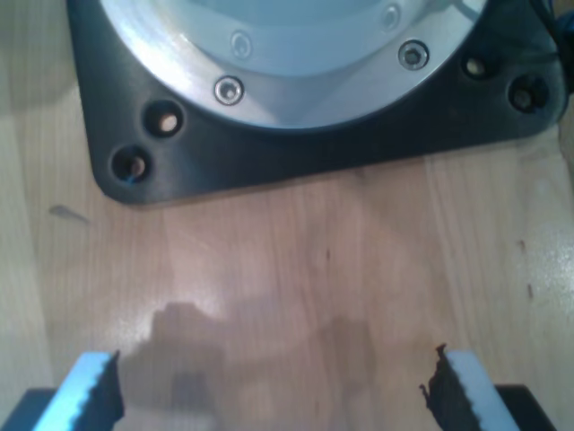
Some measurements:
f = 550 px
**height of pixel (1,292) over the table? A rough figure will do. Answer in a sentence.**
Its height is 0 centimeters.

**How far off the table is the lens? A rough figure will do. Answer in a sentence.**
The camera is at 17 centimeters.

